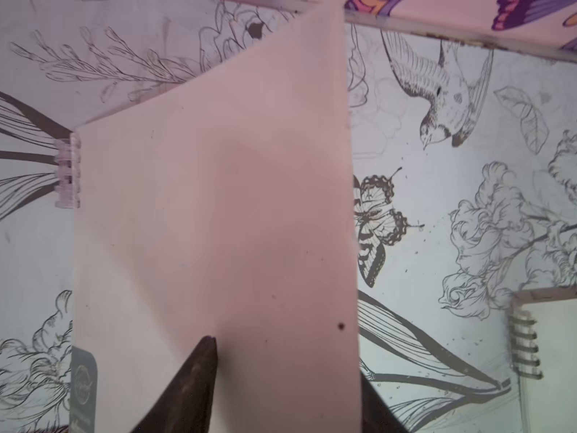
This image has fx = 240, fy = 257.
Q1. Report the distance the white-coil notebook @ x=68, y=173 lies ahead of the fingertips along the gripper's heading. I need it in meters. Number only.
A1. 0.102

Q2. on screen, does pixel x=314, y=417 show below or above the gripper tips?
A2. below

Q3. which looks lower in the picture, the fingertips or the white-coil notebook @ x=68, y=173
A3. the fingertips

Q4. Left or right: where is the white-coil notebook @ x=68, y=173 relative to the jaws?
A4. left

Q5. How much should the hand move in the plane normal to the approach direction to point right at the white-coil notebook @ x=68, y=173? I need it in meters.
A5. left by 0.142; up by 0.035

